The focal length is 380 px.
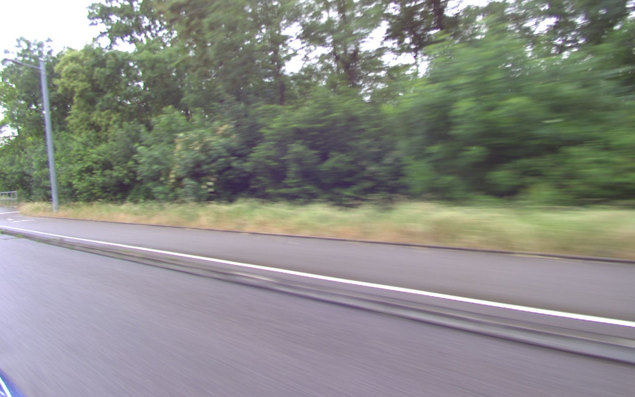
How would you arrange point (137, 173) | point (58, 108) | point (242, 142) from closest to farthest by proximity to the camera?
point (242, 142), point (137, 173), point (58, 108)

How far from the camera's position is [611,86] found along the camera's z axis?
9.29m

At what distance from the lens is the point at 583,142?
906 centimetres

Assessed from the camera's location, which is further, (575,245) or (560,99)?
(560,99)

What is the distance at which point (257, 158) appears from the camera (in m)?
13.4

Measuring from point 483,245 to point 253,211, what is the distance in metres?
6.71

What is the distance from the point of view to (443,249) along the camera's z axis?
23.1 ft

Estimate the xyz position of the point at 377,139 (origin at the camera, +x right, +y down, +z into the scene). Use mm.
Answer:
(2148, -2072, 13741)

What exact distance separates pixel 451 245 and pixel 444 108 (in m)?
3.91

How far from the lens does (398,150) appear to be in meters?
13.3

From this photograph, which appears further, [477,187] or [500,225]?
[477,187]

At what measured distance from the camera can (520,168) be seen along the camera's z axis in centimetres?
921

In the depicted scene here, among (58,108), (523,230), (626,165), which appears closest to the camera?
(523,230)

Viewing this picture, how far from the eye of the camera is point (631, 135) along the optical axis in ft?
27.0

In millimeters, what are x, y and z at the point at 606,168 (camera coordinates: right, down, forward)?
(5725, -572, 7772)

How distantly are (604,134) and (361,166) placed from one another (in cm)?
631

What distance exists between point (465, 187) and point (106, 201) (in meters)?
18.7

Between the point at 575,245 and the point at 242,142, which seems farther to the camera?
the point at 242,142

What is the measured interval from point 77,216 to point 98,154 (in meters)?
4.45

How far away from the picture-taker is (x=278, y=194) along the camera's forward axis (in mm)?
13421

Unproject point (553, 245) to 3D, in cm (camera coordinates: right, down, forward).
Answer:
(386, 75, 641)

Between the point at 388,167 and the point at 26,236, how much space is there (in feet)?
42.8

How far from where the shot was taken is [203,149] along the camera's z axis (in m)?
14.6
